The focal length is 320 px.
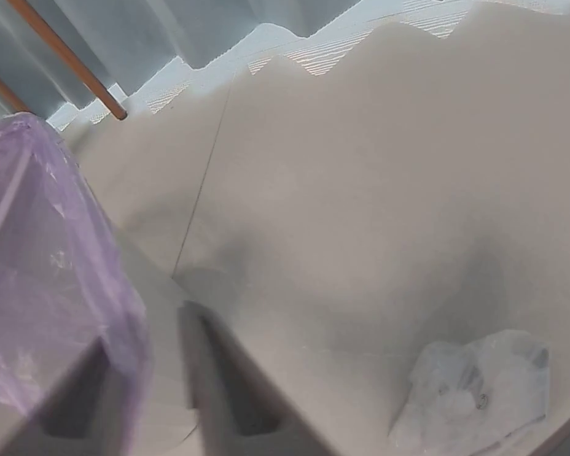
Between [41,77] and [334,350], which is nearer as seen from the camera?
[334,350]

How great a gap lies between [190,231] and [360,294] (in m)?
0.204

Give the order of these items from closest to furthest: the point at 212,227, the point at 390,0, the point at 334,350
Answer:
1. the point at 334,350
2. the point at 212,227
3. the point at 390,0

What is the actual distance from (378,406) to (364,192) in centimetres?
19.6

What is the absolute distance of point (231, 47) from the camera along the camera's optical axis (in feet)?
1.703

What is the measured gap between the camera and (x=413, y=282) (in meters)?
0.283

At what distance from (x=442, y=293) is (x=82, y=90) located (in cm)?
79.6

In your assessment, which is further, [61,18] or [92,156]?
[92,156]

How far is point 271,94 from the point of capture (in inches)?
18.75

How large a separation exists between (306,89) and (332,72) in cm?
4.9

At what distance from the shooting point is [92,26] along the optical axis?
0.431 metres

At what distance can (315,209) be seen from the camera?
0.348 meters

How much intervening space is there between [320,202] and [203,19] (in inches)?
14.61

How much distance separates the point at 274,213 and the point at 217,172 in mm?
114

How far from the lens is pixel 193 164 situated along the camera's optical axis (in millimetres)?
444

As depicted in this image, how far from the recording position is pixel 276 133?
1.399 ft

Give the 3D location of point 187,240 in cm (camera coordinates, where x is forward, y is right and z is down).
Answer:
(37.3, -11.4, 1.7)

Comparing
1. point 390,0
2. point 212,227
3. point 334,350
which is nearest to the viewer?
point 334,350

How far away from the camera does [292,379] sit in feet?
0.875

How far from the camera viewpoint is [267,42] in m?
0.556

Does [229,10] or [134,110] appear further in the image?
[134,110]

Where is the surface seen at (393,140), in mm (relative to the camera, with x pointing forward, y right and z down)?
(365, 126, -92)

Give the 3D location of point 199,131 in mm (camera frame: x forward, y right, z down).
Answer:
(484, -132, -155)
